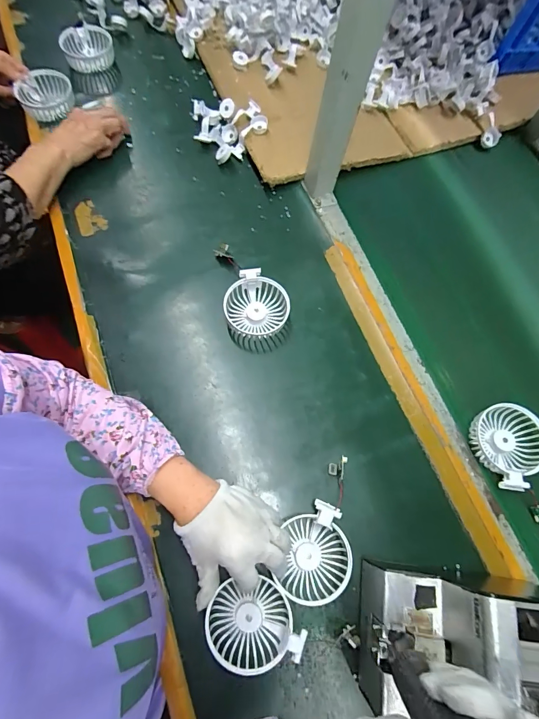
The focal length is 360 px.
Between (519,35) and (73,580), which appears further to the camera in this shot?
(519,35)

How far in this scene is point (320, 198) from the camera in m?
0.610

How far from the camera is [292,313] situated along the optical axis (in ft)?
1.753

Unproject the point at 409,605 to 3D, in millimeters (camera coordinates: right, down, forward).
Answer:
(130, 232, 326)

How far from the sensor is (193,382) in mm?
480

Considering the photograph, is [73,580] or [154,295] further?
[154,295]

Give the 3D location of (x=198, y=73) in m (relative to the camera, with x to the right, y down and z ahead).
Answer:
(-0.135, -0.524, 0.707)

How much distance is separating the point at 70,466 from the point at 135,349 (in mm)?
241

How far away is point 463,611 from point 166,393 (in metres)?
0.396

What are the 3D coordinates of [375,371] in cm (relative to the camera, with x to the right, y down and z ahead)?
(14.4, 2.0, 50.8)

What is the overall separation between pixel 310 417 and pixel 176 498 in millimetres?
202

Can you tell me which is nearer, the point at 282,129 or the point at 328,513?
the point at 328,513

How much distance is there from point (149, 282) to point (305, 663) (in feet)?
1.731

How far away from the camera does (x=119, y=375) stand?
472mm

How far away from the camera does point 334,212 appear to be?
612 mm

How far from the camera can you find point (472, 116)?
2.270 feet

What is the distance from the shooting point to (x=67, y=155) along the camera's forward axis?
53.8 centimetres

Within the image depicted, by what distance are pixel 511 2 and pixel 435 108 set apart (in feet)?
0.565

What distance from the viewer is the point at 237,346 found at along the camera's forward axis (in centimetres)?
51.8

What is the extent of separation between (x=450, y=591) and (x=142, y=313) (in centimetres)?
48.9

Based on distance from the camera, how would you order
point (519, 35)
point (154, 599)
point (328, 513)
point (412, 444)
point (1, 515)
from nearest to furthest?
point (1, 515) < point (154, 599) < point (328, 513) < point (412, 444) < point (519, 35)

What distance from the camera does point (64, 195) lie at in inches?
22.07

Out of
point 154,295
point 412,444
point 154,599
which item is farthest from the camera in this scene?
point 154,295
